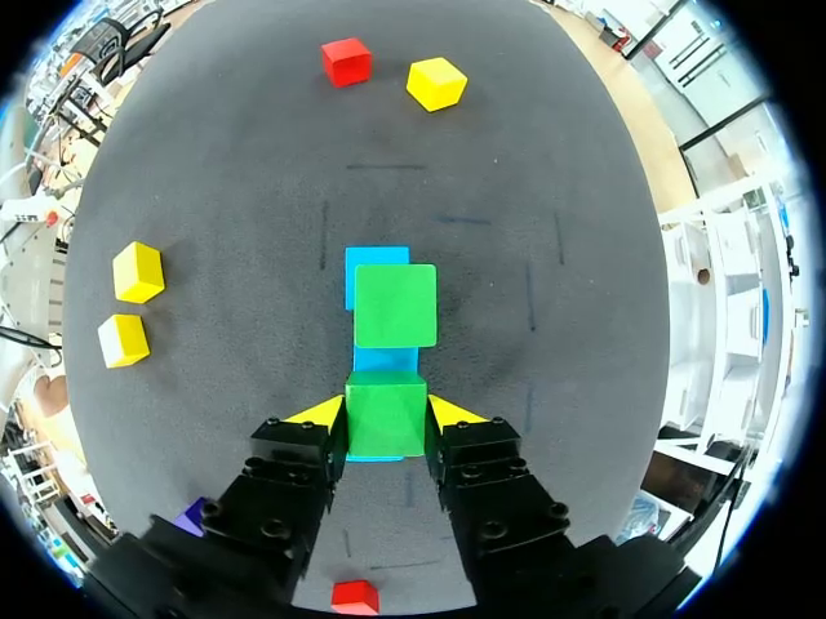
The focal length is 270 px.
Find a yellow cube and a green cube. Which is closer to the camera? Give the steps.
Yellow cube: pixel (436, 84), depth ≈ 14.1 cm
Green cube: pixel (394, 293), depth ≈ 9.7 cm
Depths: 9.7 < 14.1
Answer: green cube
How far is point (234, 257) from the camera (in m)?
0.149
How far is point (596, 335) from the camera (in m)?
0.169
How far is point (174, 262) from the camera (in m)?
0.144
